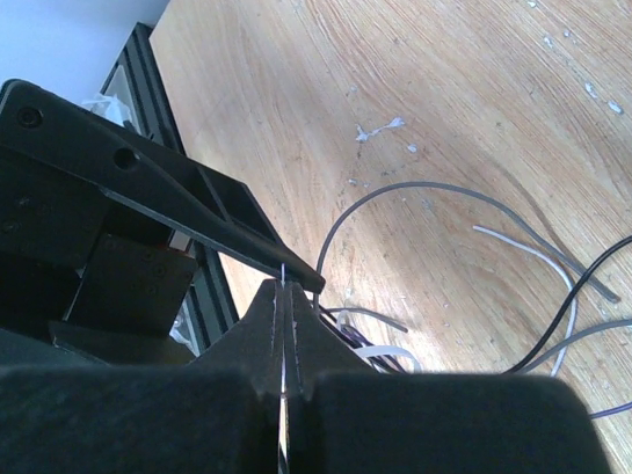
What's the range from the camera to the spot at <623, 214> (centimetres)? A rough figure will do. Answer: 22 centimetres.
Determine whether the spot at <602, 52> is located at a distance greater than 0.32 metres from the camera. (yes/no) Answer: No.
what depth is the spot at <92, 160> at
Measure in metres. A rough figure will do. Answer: 0.15 metres.
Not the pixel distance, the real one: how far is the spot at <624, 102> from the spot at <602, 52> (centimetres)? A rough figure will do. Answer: 3 centimetres.
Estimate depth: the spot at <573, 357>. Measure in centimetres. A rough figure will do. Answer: 22 centimetres.
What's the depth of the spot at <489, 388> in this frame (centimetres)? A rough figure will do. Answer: 3 centimetres.
